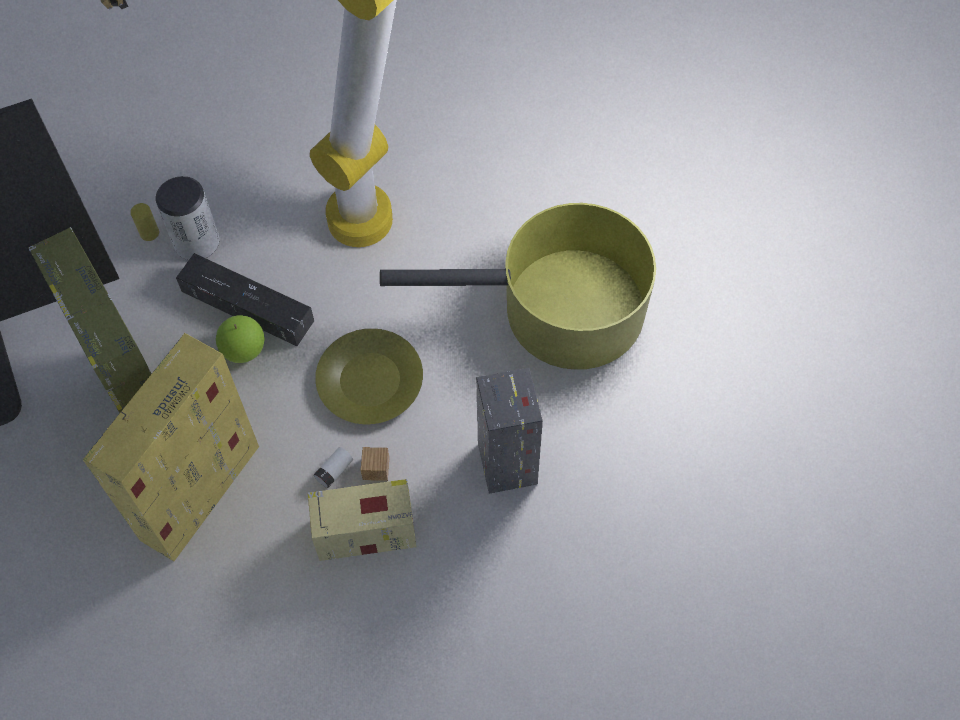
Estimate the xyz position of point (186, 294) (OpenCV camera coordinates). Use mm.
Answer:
(-416, -93, 1835)

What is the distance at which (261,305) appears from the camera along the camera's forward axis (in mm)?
1779

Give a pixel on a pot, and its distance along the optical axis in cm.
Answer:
(565,284), 183.2 cm

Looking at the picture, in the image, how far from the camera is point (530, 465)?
163.2 centimetres

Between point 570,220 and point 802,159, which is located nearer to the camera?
point 570,220

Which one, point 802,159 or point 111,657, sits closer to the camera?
point 111,657

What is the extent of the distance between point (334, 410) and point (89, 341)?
0.376m

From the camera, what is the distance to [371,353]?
5.851 feet

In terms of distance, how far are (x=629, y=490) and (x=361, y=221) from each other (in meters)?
0.539

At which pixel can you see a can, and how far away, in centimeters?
(187, 217), 176.2 centimeters

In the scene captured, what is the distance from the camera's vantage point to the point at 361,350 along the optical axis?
178.3 centimetres

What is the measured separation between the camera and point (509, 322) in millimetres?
1802

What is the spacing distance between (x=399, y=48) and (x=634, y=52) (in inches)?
14.57

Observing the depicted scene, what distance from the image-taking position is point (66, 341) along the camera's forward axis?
70.90 inches

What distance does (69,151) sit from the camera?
6.409 ft

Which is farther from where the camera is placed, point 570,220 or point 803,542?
point 570,220

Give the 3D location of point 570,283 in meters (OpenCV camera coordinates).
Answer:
(0.128, -0.108, 1.833)

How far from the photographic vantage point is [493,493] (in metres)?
1.690

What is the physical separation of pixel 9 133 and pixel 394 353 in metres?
0.589
